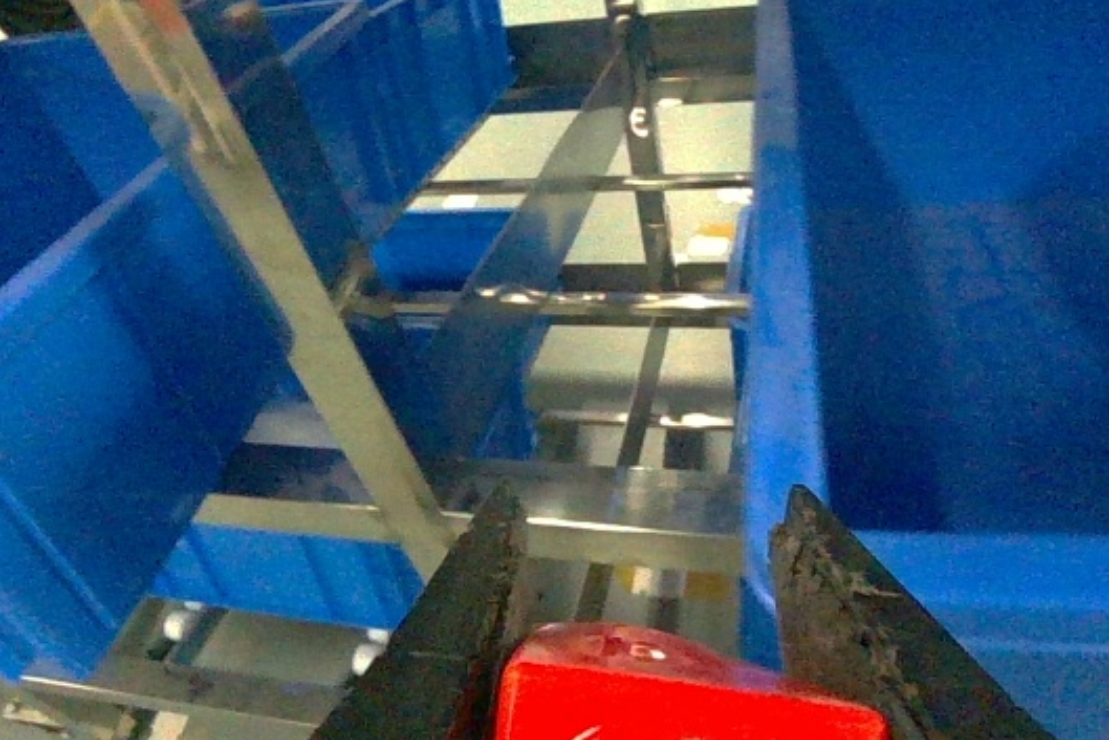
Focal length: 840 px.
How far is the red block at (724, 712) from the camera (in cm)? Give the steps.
Physical span ≈ 3.2 cm
Opposite edges: (495, 712), (875, 712)
Span in the image = 875 - 495 = 380 px
Distance from the camera = focal length * physical span / span in the image = 840 * 3.2 / 380 = 7.1 cm
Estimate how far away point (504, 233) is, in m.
0.59
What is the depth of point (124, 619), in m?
0.40
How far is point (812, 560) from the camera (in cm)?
8.2
